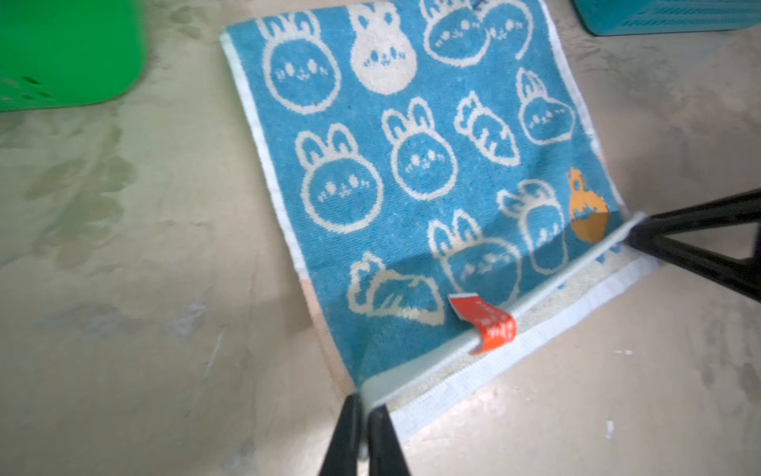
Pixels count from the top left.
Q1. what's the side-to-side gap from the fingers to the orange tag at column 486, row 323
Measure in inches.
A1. 2.6 inches to the right

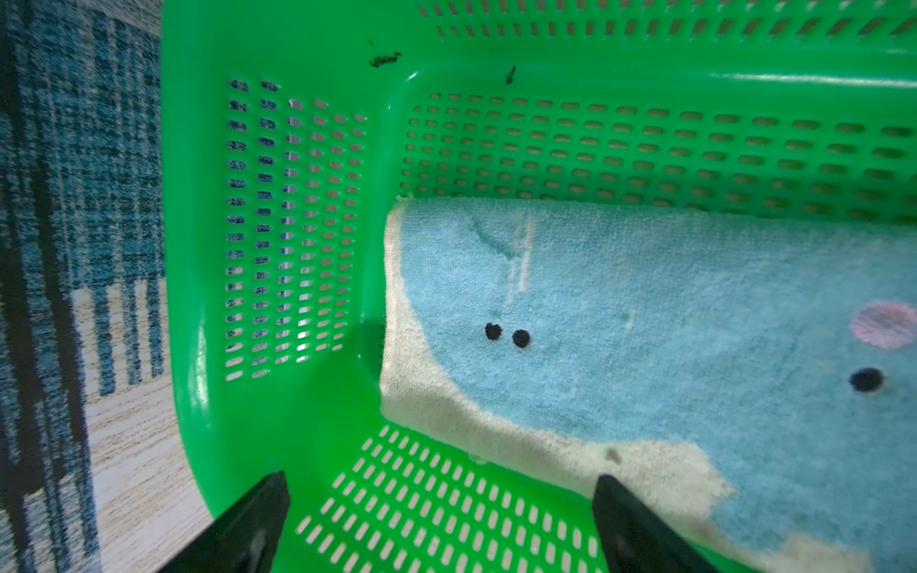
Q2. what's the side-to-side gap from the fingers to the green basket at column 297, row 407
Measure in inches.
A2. 3.1 inches to the left

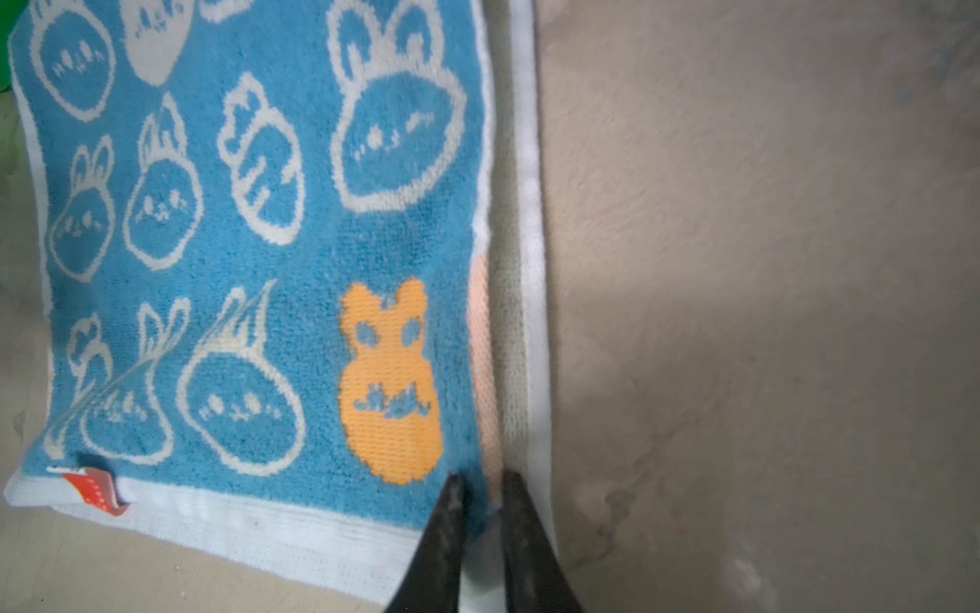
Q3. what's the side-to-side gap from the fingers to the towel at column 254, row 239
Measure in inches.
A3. 3.2 inches to the left

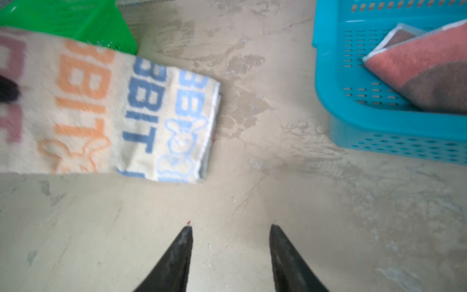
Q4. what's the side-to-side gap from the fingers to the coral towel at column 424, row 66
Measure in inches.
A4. 7.7 inches to the right

